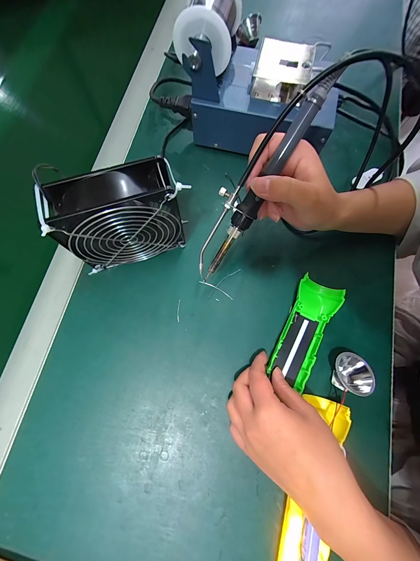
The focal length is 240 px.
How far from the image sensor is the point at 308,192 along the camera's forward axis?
0.682ft

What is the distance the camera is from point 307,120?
7.88 inches

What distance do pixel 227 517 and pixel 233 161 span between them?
433 mm

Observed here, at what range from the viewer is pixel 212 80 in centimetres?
27.7

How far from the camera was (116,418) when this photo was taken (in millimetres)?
271

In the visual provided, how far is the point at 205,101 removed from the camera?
0.299m

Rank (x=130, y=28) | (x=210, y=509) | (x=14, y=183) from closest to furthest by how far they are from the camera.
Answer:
(x=210, y=509) < (x=130, y=28) < (x=14, y=183)

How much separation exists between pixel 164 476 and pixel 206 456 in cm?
4.9

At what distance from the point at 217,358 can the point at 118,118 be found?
1.257 feet

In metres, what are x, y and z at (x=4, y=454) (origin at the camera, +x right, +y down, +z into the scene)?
(-0.220, 0.186, 0.260)

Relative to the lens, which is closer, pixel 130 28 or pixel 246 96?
pixel 246 96

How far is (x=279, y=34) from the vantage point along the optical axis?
56.3 centimetres

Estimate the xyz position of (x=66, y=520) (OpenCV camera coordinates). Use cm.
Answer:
(-14.6, 24.5, 24.7)

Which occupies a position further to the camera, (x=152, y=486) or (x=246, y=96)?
(x=246, y=96)

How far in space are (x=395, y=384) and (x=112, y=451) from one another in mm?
357

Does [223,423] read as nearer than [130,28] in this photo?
Yes

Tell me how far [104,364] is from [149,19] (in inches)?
29.28

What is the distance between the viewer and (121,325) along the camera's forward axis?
0.297m

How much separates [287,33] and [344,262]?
0.564m

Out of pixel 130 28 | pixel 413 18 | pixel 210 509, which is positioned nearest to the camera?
pixel 210 509

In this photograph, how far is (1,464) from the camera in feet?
0.844

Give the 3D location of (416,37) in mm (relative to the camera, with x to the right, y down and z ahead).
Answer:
(322, -377, 377)

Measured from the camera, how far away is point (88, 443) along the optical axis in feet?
0.871
